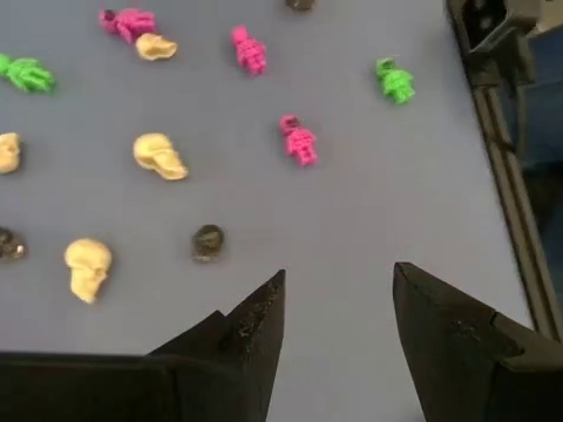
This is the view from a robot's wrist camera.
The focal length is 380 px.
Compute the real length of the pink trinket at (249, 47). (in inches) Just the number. 1.2
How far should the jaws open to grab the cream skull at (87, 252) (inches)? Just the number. 0.9
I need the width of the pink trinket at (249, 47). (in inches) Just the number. 0.8
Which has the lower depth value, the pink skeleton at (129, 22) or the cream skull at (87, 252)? cream skull
